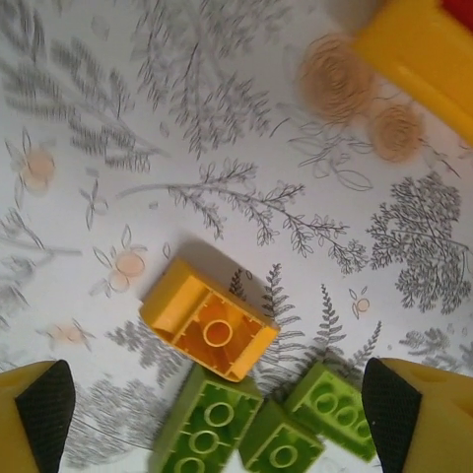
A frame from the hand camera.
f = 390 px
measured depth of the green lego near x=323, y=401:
21 centimeters
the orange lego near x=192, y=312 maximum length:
6 centimeters
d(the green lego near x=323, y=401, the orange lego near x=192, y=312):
10 centimeters
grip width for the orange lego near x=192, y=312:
3 centimeters
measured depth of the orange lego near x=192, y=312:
17 centimeters
